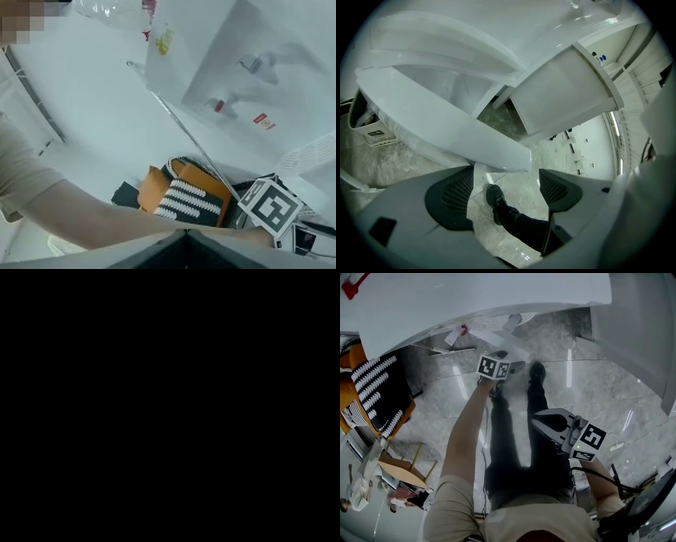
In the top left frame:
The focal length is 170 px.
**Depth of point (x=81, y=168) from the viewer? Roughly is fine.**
About 123 inches.

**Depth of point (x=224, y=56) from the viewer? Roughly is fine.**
About 10 inches.

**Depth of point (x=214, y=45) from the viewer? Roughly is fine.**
About 9 inches.

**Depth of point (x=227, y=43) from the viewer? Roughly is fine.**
About 9 inches.

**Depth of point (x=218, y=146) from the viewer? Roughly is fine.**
About 37 inches.

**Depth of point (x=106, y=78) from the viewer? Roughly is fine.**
About 38 inches.

